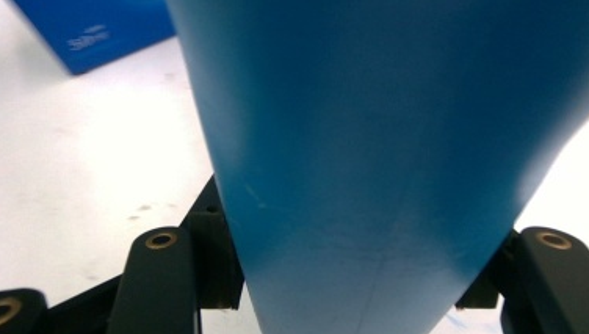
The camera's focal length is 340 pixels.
true distance pixel (491, 292) to pixel (163, 8): 36.3 cm
distance from camera to pixel (166, 76): 33.4 cm
depth reading for pixel (163, 8): 33.7 cm
distance from camera to pixel (440, 134): 4.1 cm
